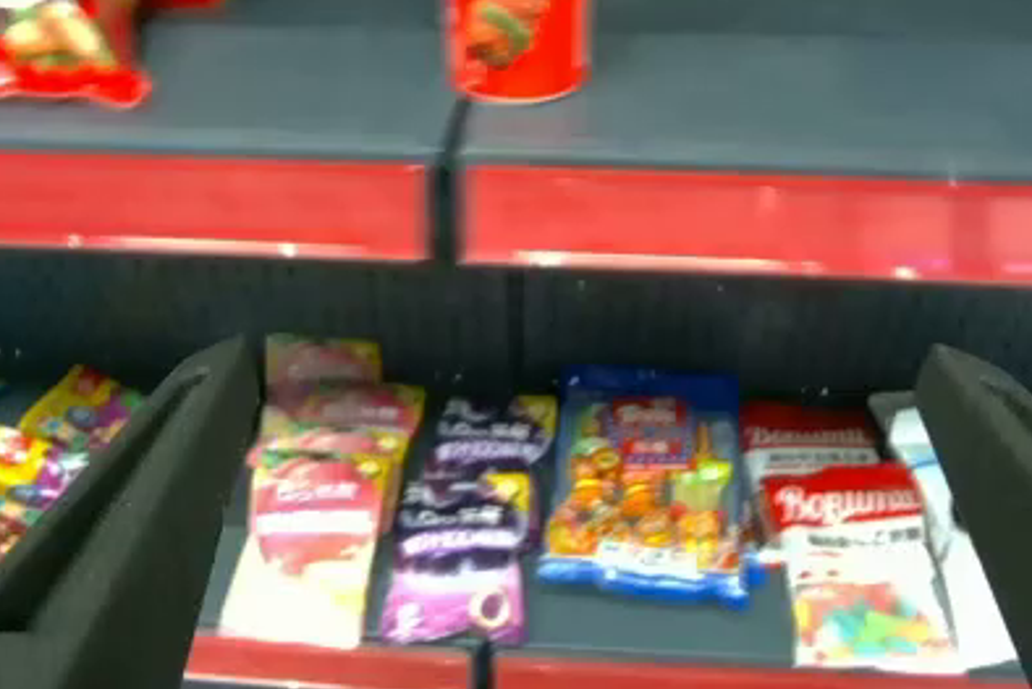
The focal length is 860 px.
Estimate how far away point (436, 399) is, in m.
0.82
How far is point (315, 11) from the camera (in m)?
0.49
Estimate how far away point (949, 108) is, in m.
0.39
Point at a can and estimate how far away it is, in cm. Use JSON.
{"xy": [504, 56], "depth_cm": 38.8}
